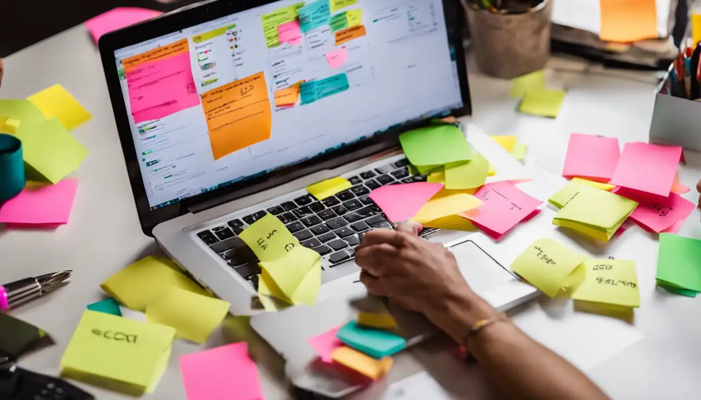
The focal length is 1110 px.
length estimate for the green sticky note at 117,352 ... 8.3cm
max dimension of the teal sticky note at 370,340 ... 5.4cm
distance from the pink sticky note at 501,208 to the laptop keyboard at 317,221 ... 16.8cm
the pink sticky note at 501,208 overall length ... 7.2cm
